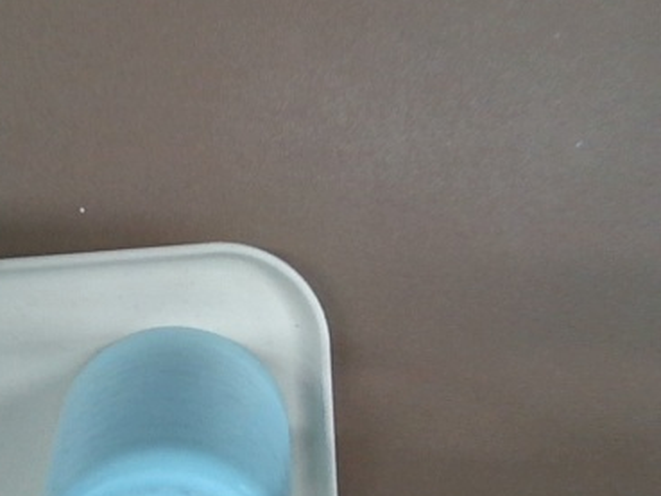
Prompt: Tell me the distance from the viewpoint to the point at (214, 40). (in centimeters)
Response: Roughly 21 cm from the viewpoint.

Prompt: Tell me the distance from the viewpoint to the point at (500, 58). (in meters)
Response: Roughly 0.23 m.

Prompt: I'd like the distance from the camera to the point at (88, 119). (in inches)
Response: I'd estimate 8 in.

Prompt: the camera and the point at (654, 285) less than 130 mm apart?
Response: no

